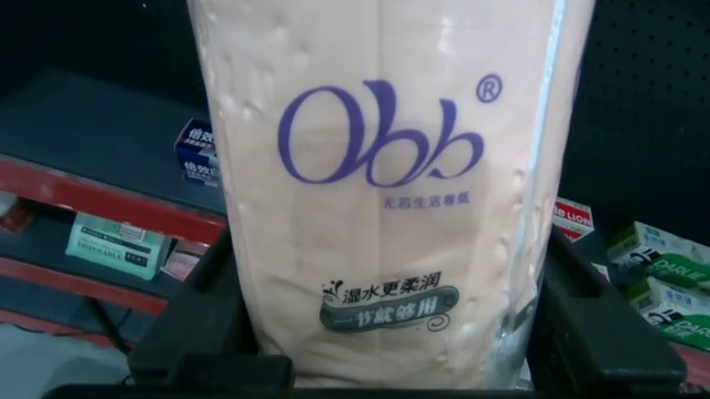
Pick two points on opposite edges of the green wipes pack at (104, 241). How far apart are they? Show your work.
Actual size ≈ 18.4 cm
Opposite edges: (71, 231), (164, 260)
Size in pixels = √((164 − 71)² + (260 − 231)²) = 97 px
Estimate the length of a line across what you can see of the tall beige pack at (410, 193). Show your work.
Actual size ≈ 6.5 cm
Opposite edges: (225, 193), (556, 193)
Size in pixels = 556 − 225 = 331 px
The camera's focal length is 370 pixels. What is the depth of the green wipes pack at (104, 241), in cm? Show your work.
Depth = focal length × actual size ÷ size in pixels = 370 × 18.4 ÷ 97 = 70.2 cm
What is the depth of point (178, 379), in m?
0.065
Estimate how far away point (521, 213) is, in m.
0.069
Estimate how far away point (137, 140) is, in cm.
42.7
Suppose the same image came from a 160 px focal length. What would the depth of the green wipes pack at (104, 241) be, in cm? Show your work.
Depth = focal length × actual size ÷ size in pixels = 160 × 18.4 ÷ 97 = 30.4 cm
